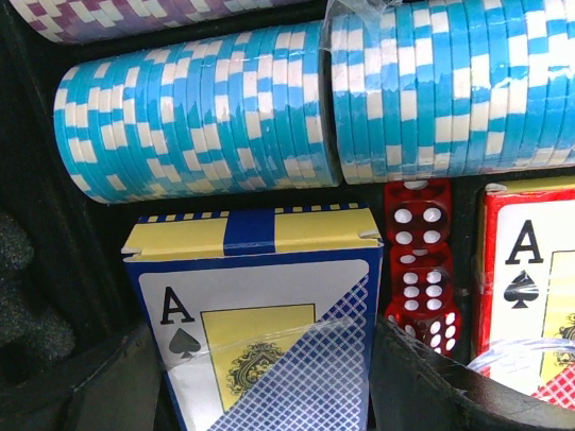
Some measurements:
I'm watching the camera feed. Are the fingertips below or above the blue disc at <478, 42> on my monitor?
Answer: Below.
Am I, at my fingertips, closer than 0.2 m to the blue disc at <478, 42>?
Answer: Yes.
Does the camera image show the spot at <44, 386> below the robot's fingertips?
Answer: Yes.
